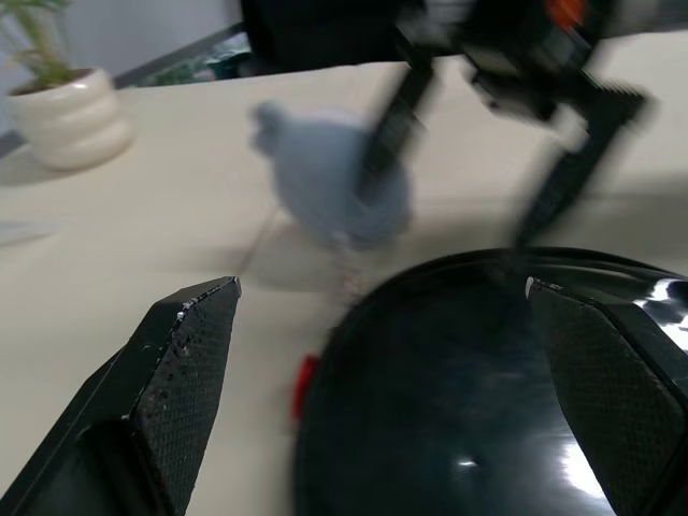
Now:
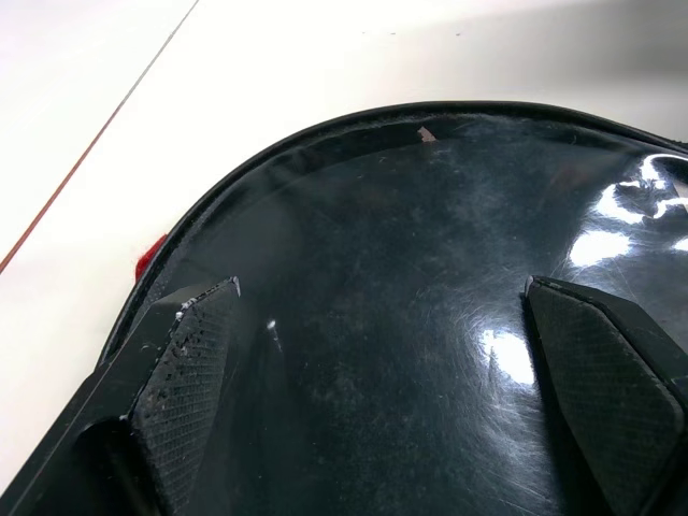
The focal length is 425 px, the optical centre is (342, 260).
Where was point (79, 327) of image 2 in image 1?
[263, 419]
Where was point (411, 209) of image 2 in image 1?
[500, 328]
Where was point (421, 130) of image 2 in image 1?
[495, 272]
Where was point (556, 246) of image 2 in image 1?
hidden
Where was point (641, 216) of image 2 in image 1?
hidden
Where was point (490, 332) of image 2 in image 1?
hidden
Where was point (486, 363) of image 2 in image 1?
hidden
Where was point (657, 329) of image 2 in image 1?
on the gripper
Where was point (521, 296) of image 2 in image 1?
hidden
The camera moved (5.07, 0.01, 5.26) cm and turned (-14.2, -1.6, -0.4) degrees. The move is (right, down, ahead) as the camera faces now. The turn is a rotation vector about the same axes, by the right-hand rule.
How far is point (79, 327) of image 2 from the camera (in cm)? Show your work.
Match in image 1: (263, 419)
Lens distortion: small
With the camera's turn undone = (263, 419) rotated by (14.2, 1.6, 0.4) degrees = (279, 306)
Shift in x = 279 − 79 = 200 px
Pixels from centre = 279 − 342 = -63 px
Depth = (focal length × move right − pixels from centre × move ahead) / shift = (425 × 5.07 − (-63) × 5.26) / 200 = (2154.75 − (-331.38)) / 200 = 2486.13 / 200 = 12.4 cm
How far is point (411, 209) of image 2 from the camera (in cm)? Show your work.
Match in image 1: (500, 328)
Lens distortion: small
With the camera's turn undone = (500, 328) rotated by (14.2, 1.6, 0.4) degrees = (512, 223)
Shift in x = 512 − 411 = 101 px
Pixels from centre = 512 − 342 = 170 px
Depth = (focal length × move right − pixels from centre × move ahead) / shift = (425 × 5.07 − 170 × 5.26) / 101 = (2154.75 − 894.2) / 101 = 1260.55 / 101 = 12.5 cm
